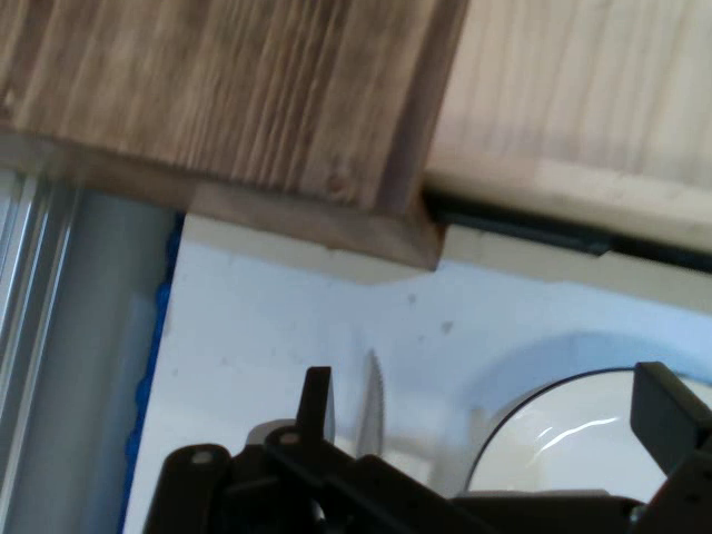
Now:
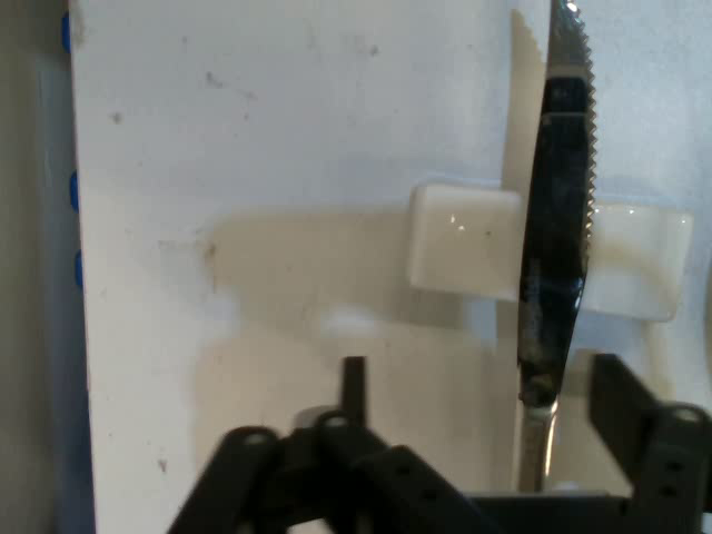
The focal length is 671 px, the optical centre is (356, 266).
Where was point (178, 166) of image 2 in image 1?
[197, 402]
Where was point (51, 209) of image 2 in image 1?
[118, 404]
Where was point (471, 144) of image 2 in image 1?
[340, 413]
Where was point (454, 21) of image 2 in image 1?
[339, 354]
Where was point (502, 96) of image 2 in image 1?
[357, 392]
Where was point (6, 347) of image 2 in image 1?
[64, 497]
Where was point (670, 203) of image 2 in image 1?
[430, 459]
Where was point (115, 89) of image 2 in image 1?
[175, 360]
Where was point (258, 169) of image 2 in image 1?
[236, 410]
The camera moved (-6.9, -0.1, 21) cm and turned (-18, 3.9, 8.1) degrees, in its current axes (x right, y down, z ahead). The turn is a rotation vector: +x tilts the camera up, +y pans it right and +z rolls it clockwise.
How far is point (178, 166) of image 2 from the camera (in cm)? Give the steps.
Match in image 1: (197, 402)
Lens distortion: small
With the camera's turn undone = (197, 402) rotated by (18, -3.9, -8.1) degrees = (157, 214)
Disparity in y = 214 - 166 = 48 px
Pixels from centre = 214 - 266 = -52 px
Depth = (focal length * move down - pixels from centre * move ahead) / disparity = (671 * (-0.1) - (-52) * 21) / 48 = (-67.1 - (-1092)) / 48 = 1024.9 / 48 = 21.4 cm
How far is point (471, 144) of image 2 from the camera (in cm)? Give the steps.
Match in image 1: (340, 413)
Lens distortion: small
With the camera's turn undone = (340, 413) rotated by (18, -3.9, -8.1) degrees = (300, 204)
Disparity in x = 300 - 471 = -171 px
Pixels from centre = 300 - 356 = -56 px
Depth = (focal length * move right - pixels from centre * move ahead) / disparity = (671 * (-6.9) - (-56) * 21) / (-171) = (-4629.9 - (-1176)) / (-171) = -3453.9 / (-171) = 20.2 cm
